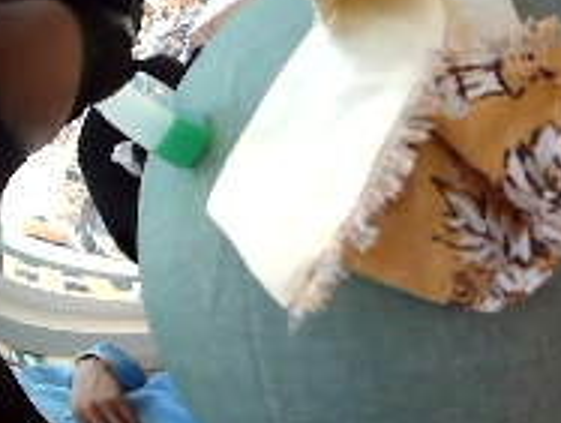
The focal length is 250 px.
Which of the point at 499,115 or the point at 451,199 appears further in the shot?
the point at 451,199

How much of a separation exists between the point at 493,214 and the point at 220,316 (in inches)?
8.75

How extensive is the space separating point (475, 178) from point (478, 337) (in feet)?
0.304

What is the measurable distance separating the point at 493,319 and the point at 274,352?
150 millimetres

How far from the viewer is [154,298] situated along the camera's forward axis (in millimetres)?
292

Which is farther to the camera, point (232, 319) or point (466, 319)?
point (232, 319)

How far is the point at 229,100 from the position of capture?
29.3 centimetres

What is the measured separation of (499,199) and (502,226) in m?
0.015

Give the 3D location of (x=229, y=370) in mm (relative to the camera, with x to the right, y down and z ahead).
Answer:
(-51, 144, 193)

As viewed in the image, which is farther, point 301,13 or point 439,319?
point 301,13

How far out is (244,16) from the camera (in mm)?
375

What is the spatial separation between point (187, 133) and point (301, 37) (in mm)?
183

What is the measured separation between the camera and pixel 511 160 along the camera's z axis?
0.264 feet

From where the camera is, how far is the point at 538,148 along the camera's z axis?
0.218 feet

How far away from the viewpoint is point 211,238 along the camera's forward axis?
243 millimetres

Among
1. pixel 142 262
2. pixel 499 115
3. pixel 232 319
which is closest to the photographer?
pixel 499 115

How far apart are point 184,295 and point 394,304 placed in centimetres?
21.2

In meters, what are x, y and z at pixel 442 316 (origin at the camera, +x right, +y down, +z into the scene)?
(0.088, 0.065, 0.113)

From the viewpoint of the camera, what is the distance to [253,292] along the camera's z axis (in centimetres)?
19.5

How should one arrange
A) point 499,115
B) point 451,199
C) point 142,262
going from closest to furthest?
point 499,115 < point 451,199 < point 142,262

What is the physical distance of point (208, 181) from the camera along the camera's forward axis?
27.1cm

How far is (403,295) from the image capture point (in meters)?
0.129

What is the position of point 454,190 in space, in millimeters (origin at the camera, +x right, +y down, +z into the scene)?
(93, -8, 109)
